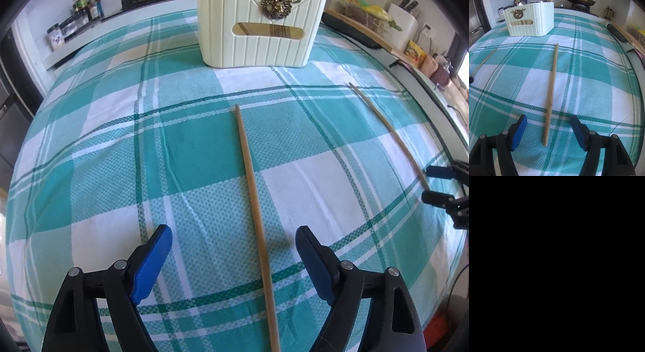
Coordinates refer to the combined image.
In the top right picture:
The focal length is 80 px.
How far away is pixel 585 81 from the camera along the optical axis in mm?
157

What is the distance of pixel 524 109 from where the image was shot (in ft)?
0.401

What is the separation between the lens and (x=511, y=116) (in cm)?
11.3

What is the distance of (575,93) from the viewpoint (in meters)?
0.143

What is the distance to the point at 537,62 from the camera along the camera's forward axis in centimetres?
17.3

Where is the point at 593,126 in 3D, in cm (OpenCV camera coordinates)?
(6.2, 6.0, 11.6)

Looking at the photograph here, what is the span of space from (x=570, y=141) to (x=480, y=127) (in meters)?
0.162

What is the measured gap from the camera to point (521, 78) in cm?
15.0

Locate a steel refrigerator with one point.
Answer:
(469, 24)

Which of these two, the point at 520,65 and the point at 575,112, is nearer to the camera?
the point at 575,112

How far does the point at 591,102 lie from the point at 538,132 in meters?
0.100

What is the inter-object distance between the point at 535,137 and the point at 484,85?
0.162 meters

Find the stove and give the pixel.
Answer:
[581, 8]

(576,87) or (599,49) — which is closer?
(576,87)

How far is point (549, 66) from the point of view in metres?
0.168

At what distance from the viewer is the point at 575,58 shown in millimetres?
187

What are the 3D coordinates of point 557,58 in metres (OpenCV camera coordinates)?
(0.003, -0.067, 0.182)

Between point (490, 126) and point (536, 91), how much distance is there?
10.7 cm

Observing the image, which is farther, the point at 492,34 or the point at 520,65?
the point at 492,34
